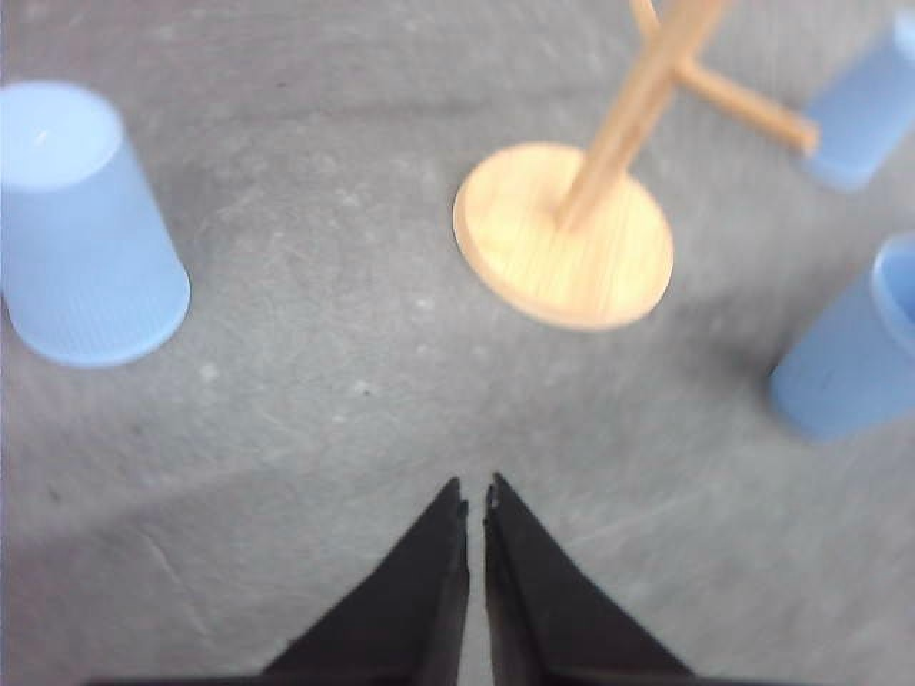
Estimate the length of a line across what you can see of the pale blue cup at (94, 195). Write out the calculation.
Real size ≈ 12.8 cm
Edges: (94, 93), (96, 366)
Apparent size = sqrt((96 - 94)^2 + (366 - 93)^2) = 273 px
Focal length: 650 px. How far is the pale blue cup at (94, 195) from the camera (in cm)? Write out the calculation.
Depth = focal length * real size / apparent size = 650 * 12.8 / 273 = 30.5 cm
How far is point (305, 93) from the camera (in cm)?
45.6
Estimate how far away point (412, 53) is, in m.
0.506
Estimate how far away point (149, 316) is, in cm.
32.0
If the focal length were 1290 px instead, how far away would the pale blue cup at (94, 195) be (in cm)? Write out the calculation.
Depth = focal length * real size / apparent size = 1290 * 12.8 / 273 = 60.5 cm
